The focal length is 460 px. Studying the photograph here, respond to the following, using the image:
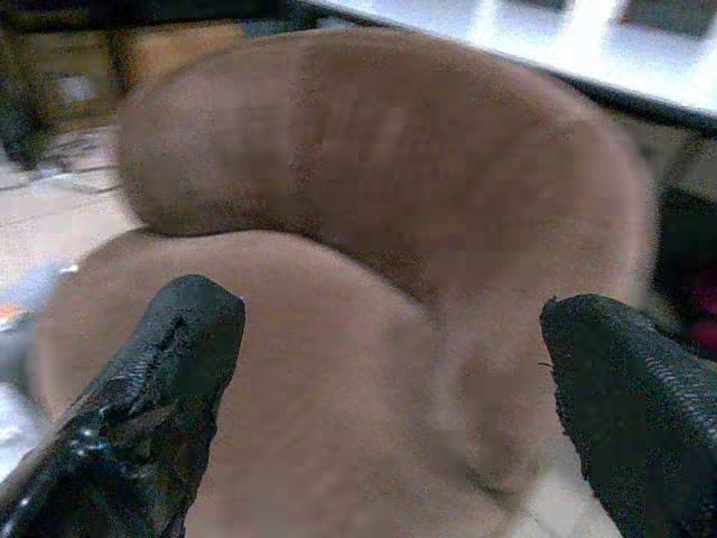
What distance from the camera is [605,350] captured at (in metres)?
0.081

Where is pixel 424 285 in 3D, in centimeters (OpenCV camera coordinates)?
(10.5, 3.5, 73.1)

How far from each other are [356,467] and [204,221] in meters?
0.552

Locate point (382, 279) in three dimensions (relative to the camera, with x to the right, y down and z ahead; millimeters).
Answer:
(42, 29, 806)

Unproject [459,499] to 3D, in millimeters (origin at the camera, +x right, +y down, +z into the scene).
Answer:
(115, 267, 513)

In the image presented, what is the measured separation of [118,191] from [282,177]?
0.298 metres

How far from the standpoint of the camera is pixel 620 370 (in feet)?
0.253

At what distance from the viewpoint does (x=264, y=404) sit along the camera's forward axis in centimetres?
55.3

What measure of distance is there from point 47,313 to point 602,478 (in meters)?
0.803

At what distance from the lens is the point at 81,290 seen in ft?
2.344

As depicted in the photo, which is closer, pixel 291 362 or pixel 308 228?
pixel 291 362

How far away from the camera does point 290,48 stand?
32.18 inches

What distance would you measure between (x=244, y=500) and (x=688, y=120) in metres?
0.718

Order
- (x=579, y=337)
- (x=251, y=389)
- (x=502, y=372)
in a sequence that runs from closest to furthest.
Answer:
(x=579, y=337) → (x=502, y=372) → (x=251, y=389)

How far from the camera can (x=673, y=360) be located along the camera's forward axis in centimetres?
7.2

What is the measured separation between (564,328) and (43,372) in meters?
0.699

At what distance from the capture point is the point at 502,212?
576mm

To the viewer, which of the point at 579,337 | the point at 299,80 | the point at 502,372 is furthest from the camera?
the point at 299,80

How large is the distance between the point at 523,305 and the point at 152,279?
22.29 inches

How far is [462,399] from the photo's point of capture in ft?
1.704

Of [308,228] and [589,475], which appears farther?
[308,228]

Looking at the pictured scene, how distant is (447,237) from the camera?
669mm

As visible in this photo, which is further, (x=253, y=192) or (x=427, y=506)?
(x=253, y=192)
